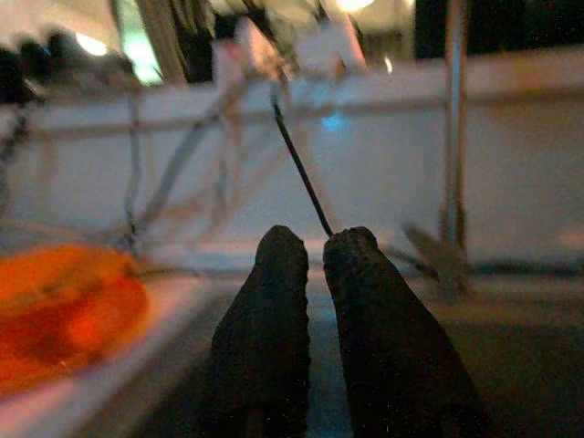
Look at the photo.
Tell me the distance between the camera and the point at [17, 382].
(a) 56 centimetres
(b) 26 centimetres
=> b
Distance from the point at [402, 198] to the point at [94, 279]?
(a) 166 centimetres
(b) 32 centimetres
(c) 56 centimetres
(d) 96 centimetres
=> b
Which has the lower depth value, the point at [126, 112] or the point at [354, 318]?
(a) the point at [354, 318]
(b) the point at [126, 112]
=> a
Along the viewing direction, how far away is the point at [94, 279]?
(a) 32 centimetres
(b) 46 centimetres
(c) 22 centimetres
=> a
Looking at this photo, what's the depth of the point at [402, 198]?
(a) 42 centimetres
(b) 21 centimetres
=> a
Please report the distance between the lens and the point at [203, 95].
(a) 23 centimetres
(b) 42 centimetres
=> b
